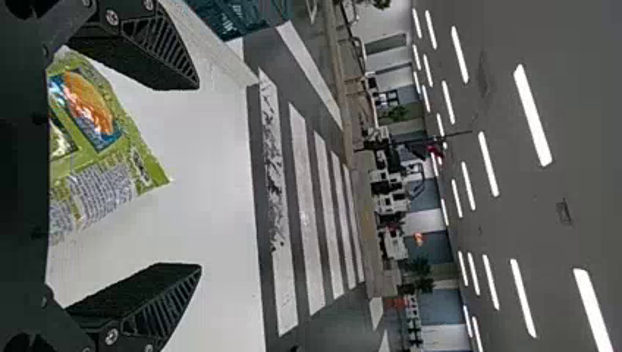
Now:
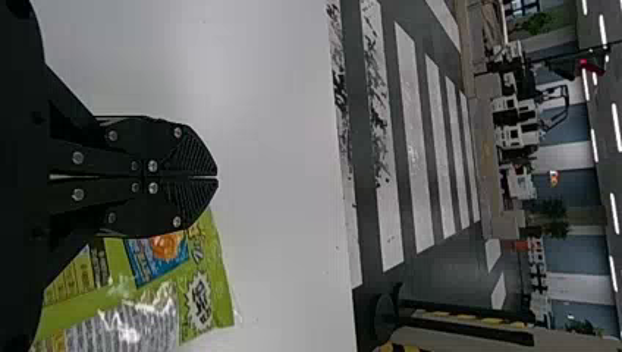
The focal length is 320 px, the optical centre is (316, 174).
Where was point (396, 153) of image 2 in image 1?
[290, 218]
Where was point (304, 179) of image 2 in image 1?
[231, 237]
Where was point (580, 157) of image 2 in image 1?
[435, 221]
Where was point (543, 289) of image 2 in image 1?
[419, 343]
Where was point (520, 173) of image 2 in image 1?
[393, 236]
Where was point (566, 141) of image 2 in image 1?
[426, 208]
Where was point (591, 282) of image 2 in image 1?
[454, 331]
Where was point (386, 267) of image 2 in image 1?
[282, 331]
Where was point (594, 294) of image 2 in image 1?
[457, 342]
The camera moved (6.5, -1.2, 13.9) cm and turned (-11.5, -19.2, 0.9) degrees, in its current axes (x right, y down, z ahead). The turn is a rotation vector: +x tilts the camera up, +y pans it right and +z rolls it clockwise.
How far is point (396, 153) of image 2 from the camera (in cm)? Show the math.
Match in image 1: (290, 218)
Lens distortion: small
Without the rotation = (290, 218) rotated by (11.5, 19.2, -0.9) degrees = (399, 153)
Disparity in x = 399 − 396 = 3 px, too small to triangulate
Estimated depth ≈ 279.2 cm
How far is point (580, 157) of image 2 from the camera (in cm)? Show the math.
Match in image 1: (435, 221)
Lens distortion: small
Without the rotation = (435, 221) rotated by (11.5, 19.2, -0.9) degrees = (579, 156)
Disparity in x = 579 − 580 = -1 px, too small to triangulate
Estimated depth ≈ 1142.8 cm
